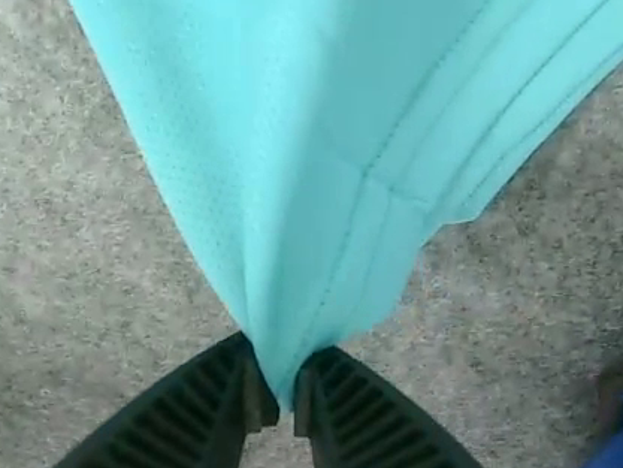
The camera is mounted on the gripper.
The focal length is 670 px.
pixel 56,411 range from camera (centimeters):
21
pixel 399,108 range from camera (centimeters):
15
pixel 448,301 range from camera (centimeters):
19
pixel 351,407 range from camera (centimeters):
11
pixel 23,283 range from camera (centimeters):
19
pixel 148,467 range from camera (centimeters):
9
